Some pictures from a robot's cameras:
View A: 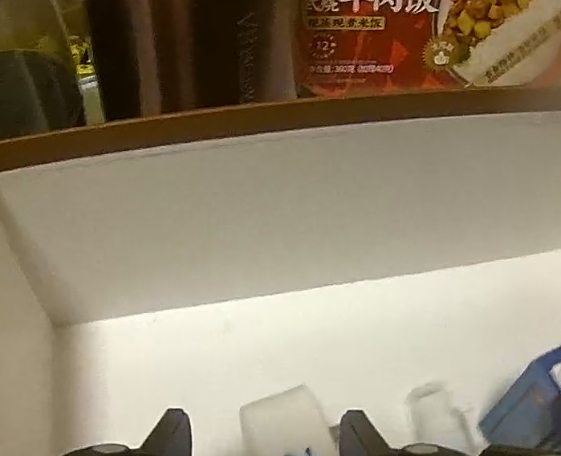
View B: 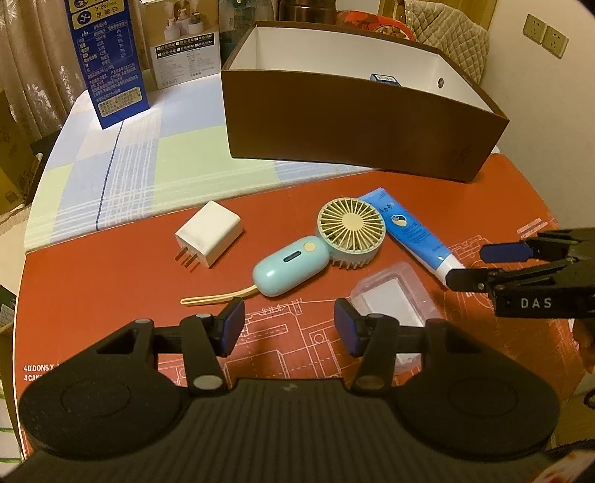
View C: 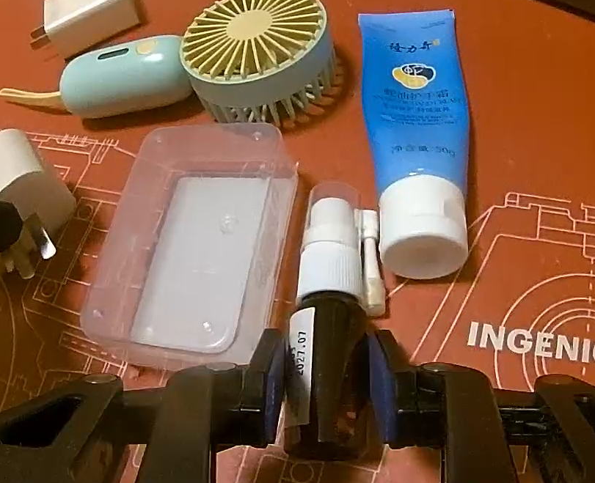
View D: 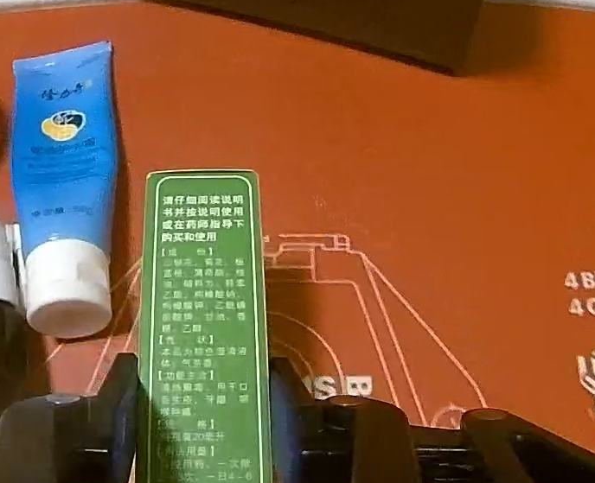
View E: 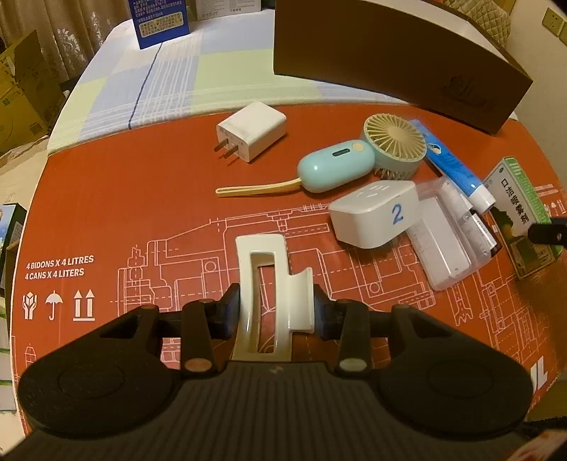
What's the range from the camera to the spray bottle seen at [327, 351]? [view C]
It's 13.4 cm away.
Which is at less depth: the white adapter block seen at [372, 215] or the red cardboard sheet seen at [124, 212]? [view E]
The closer one is the white adapter block.
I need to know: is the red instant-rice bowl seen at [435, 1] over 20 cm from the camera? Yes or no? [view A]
Yes.
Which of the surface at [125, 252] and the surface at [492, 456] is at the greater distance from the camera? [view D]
It's the surface at [125, 252].
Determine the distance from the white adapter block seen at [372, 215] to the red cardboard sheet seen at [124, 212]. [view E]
Looks like 19.4 cm.
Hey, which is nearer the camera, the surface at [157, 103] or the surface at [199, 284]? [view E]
the surface at [199, 284]
